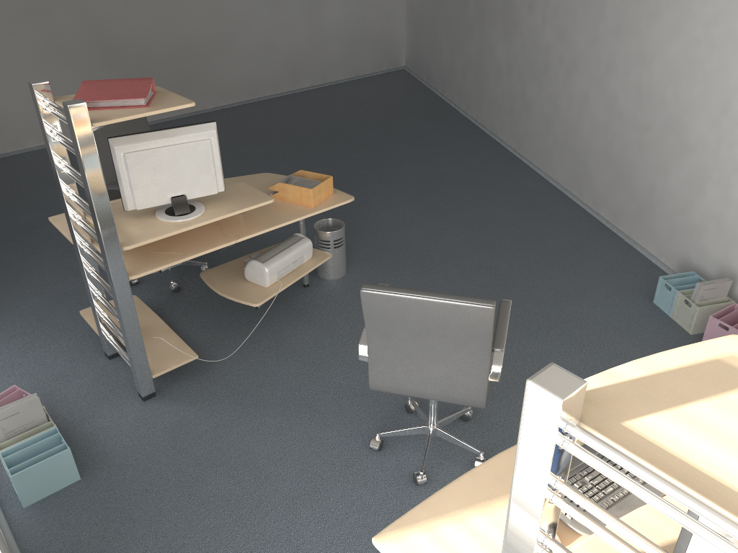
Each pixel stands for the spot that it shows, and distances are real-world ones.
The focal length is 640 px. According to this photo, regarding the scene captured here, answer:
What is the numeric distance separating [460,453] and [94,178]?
6.76ft

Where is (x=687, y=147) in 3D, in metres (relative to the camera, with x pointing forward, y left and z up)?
(4.10, -2.04, 0.82)

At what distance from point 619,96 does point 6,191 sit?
208 inches

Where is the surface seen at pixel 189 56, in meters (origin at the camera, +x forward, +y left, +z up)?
(7.52, 2.11, 2.59)

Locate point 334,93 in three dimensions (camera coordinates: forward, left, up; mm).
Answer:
(8551, 468, 2444)

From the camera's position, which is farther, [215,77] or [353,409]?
[215,77]

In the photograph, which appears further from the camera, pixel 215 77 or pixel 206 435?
pixel 215 77

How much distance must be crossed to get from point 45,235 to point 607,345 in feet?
13.8

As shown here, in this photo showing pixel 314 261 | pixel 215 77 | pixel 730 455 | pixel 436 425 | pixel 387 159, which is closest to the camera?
pixel 730 455

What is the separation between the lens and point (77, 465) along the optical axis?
117 inches

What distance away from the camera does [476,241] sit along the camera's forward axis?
4.86m

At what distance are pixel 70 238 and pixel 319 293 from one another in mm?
1557

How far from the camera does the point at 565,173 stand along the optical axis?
5612mm

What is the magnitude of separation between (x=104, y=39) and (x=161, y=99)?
4.65 m

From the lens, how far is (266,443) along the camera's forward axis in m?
3.09

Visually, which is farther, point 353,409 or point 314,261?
point 314,261

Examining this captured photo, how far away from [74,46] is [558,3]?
4.85 m

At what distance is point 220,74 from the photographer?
7.86 m

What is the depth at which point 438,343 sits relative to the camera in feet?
7.96

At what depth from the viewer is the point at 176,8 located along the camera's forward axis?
7.20 meters

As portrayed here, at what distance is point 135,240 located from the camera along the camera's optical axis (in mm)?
3003

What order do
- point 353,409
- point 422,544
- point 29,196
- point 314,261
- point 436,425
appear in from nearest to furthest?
point 422,544 < point 436,425 < point 353,409 < point 314,261 < point 29,196

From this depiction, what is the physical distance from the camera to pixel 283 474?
2.92 metres
